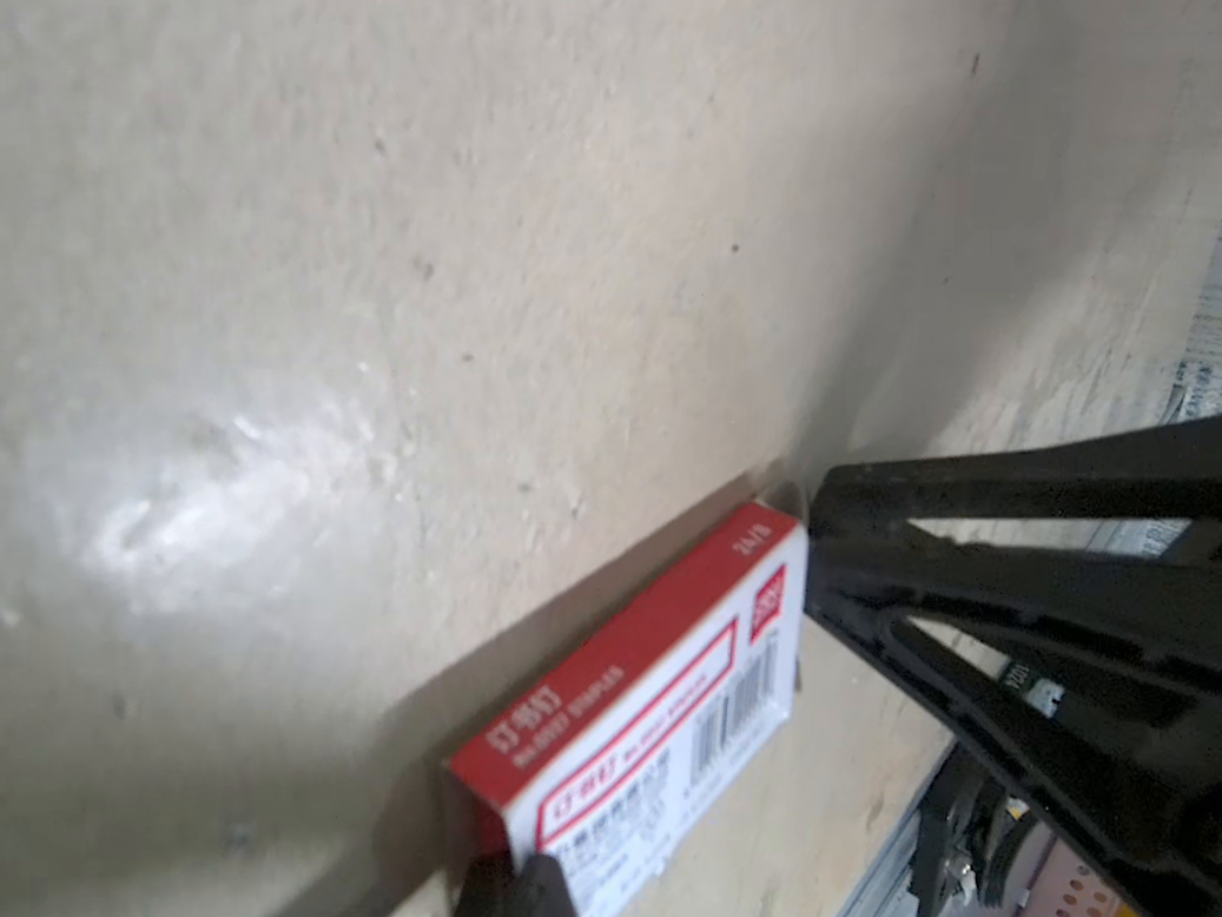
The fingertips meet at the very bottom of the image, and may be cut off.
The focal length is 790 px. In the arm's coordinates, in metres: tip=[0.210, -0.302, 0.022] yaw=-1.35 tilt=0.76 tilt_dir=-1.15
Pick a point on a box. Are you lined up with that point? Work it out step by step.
Box: pixel (608, 759)
Going straight down, the gripper lands at: (445, 850)
Error right in the picture ≈ 0.016 m
Error up in the picture ≈ 0.012 m
Picture right, in the arm's axes = (cos(yaw), sin(yaw)) = (cos(-1.35), sin(-1.35)) = (0.219, -0.976)
Picture up, in the arm's axes = (-sin(yaw), cos(yaw)) = (0.976, 0.219)
Move = error right × picture right + error up × picture up = 0.016 × (0.219, -0.976) + 0.012 × (0.976, 0.219) = (0.015, -0.013) m
New position = tip + move = (0.210, -0.302) + (0.015, -0.013) = (0.225, -0.315) m
Length of the move = √(0.015² + (-0.013)²) = 0.01985 m
Lined up (within 0.02 m)? 0.01985 < 0.02, so yes
